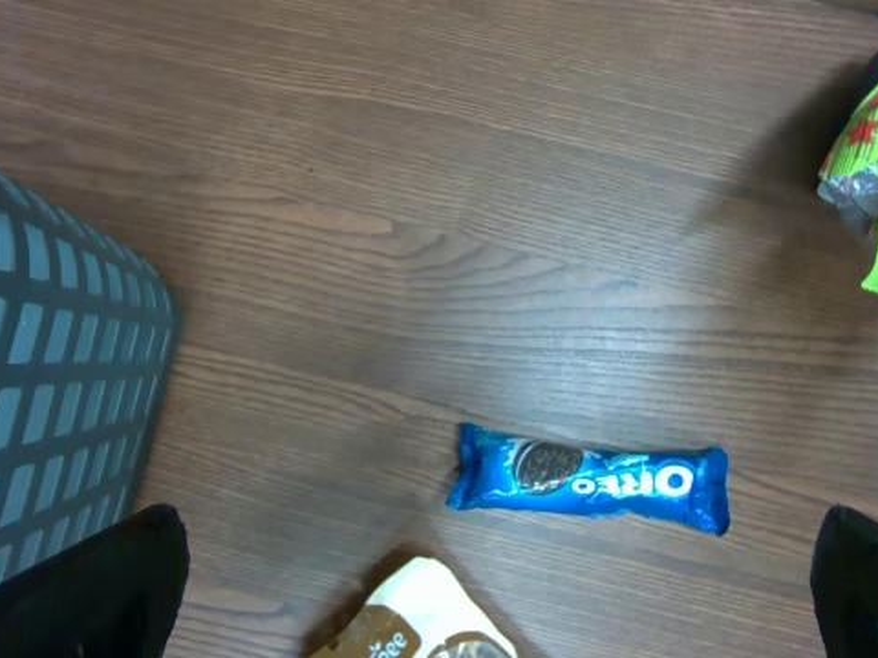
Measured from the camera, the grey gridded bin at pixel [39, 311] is twenty-four centimetres away.
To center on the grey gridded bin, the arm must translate left.
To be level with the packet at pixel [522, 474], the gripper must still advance twenty-four centimetres.
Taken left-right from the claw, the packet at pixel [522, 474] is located two centimetres right.
